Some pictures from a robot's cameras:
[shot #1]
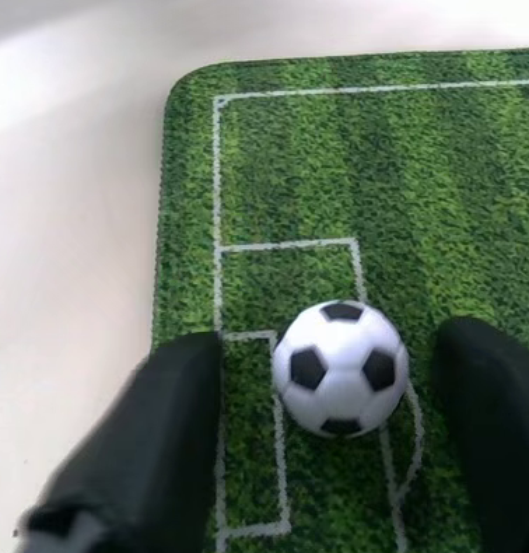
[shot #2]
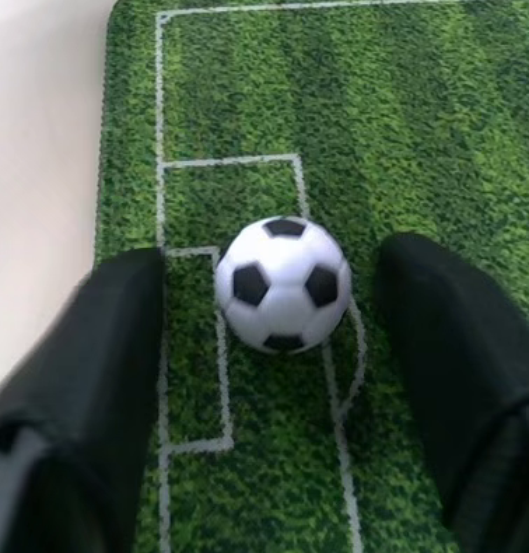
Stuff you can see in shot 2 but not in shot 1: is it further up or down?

down

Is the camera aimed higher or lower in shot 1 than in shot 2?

higher

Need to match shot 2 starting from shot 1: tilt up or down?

down

